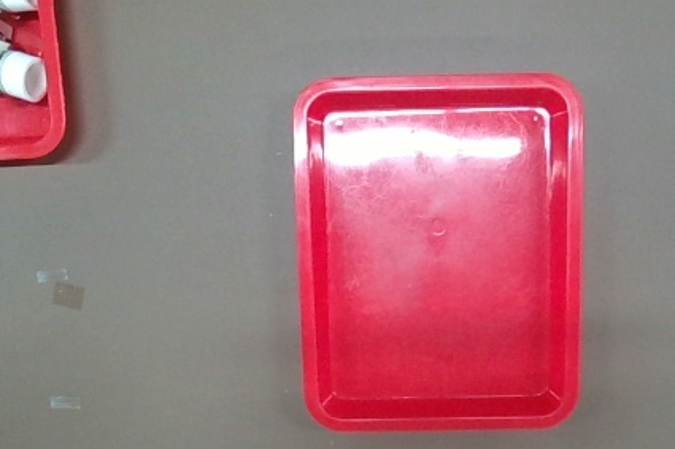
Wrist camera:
- How wide does the plain red tray at (437, 183) measure?
- Approx. 26.0 centimeters
